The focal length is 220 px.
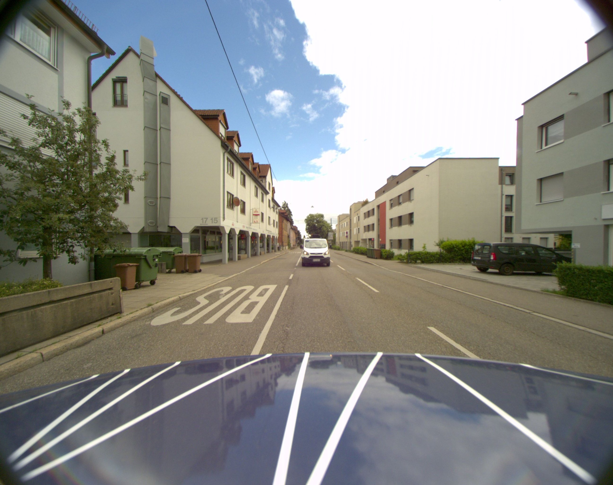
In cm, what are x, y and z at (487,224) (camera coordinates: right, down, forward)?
(1645, -190, 1973)

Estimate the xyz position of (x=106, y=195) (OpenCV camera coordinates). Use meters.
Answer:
(-6.18, -1.52, 6.61)

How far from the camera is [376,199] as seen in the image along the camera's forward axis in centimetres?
3794

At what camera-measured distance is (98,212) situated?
20.0 ft

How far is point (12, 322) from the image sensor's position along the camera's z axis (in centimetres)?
303

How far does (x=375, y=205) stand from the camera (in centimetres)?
3862

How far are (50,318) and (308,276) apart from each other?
856 centimetres

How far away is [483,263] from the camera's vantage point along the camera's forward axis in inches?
435

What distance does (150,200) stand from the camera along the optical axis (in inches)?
616

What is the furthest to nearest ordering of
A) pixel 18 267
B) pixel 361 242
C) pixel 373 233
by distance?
pixel 361 242 → pixel 373 233 → pixel 18 267

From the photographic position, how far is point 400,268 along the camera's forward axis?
14.8m

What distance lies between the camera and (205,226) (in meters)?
16.0

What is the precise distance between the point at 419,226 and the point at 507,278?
13716mm

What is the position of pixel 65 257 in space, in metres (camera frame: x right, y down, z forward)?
(-6.63, 0.35, 5.90)

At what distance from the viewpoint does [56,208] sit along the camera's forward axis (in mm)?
4862

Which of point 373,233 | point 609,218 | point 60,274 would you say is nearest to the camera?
point 60,274

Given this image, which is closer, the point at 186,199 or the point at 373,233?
the point at 186,199

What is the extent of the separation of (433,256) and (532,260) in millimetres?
5981

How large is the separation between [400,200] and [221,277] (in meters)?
25.3

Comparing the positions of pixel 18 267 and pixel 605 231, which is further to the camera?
pixel 605 231

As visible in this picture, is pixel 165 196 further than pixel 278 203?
No

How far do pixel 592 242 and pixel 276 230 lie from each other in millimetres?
36573

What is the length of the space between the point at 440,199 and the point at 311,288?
1771 centimetres
